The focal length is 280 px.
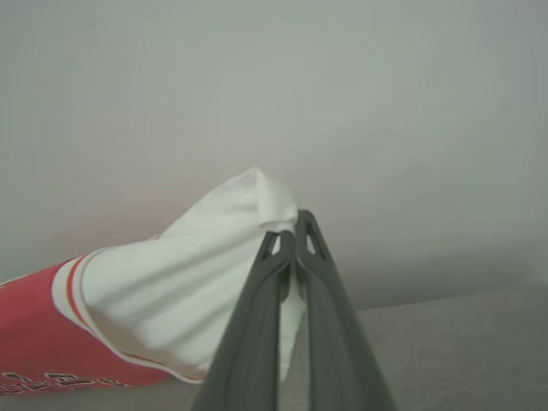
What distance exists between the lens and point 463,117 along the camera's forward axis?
25.4 cm

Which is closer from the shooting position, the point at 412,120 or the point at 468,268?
the point at 412,120

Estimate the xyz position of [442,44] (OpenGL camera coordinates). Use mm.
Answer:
(141, 135, -218)

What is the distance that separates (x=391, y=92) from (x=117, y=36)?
0.777ft

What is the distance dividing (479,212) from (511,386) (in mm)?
200

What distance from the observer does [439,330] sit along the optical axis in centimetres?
24.4

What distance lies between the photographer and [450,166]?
0.287 m

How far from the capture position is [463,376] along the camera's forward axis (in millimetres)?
205

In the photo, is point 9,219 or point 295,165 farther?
point 9,219

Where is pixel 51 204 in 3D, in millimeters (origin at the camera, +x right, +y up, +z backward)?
(-262, 1, -337)

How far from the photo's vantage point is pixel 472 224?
0.335 m

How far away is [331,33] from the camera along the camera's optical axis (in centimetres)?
21.9

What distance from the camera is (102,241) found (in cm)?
37.3

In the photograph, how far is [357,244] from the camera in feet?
1.186

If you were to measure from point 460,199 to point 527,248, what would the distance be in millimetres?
157

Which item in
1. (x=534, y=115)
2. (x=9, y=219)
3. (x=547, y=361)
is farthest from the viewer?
(x=9, y=219)

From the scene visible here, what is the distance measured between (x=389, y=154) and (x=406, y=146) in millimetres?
19

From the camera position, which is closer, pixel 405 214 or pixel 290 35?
pixel 290 35

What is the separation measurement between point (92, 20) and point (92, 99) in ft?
0.217

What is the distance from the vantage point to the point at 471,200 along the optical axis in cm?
31.2

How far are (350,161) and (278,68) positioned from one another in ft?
0.385

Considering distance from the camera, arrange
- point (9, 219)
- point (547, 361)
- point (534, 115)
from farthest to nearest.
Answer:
point (9, 219) > point (534, 115) > point (547, 361)

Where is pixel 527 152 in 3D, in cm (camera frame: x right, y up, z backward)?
(27.2, 5.7, -27.2)
